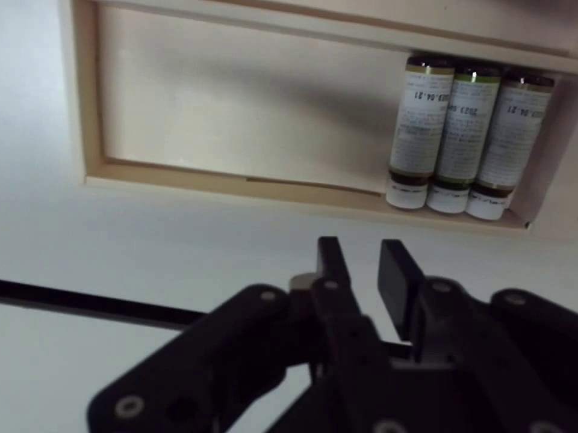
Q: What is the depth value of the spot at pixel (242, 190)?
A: ~9.6 in.
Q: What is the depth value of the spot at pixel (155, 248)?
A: ~10.9 in.
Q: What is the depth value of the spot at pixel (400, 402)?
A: ~3.0 in.
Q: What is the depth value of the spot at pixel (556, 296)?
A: ~12.6 in.
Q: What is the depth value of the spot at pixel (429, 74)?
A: ~8.5 in.
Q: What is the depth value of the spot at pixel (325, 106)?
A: ~9.5 in.
